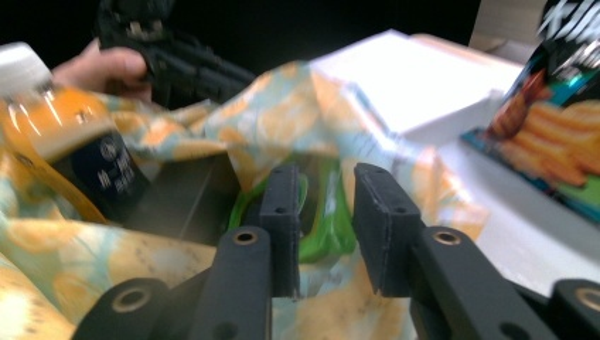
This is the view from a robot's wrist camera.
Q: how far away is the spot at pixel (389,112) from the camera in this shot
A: approximately 35.1 cm
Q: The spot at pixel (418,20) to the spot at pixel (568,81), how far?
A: approximately 133.6 cm
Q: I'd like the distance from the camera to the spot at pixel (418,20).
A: approximately 131.9 cm
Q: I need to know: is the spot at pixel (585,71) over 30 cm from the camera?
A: no
